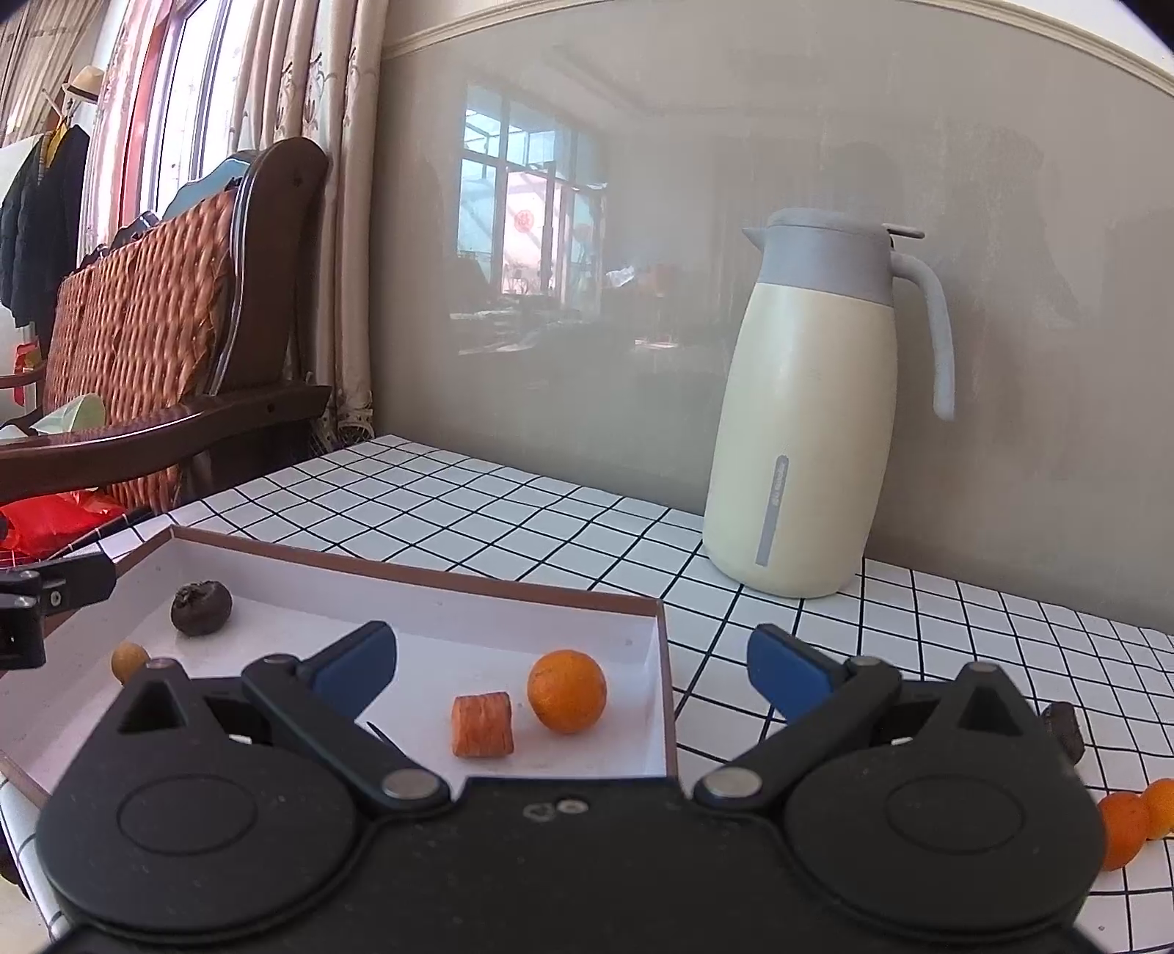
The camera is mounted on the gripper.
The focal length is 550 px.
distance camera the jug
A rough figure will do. 333 millimetres.
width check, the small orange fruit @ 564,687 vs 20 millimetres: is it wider Yes.
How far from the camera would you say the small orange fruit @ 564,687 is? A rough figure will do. 236 millimetres.
